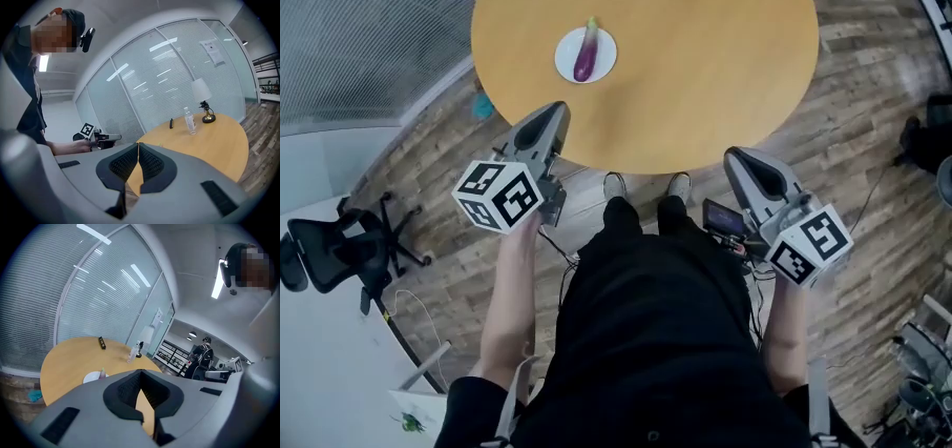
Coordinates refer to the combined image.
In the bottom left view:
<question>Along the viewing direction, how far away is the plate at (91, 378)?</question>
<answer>about 269 mm</answer>
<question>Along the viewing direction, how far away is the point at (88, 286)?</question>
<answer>about 474 mm</answer>
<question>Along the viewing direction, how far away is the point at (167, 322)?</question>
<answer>about 2456 mm</answer>
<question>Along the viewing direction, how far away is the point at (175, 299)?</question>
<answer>about 1960 mm</answer>
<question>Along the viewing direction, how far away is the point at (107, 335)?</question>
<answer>about 908 mm</answer>
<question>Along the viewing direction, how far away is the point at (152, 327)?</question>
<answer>about 1709 mm</answer>
